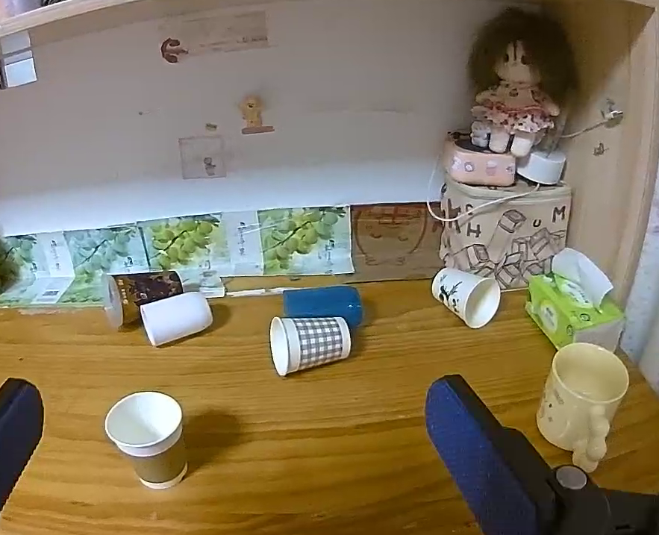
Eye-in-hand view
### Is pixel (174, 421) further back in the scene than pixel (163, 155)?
No

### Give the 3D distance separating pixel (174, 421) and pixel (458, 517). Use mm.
273 mm

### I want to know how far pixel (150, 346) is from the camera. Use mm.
589 mm

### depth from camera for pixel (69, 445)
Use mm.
422 mm

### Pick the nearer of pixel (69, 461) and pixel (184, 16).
Pixel (69, 461)

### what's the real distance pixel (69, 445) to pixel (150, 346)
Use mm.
194 mm

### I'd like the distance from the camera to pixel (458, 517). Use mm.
362 mm

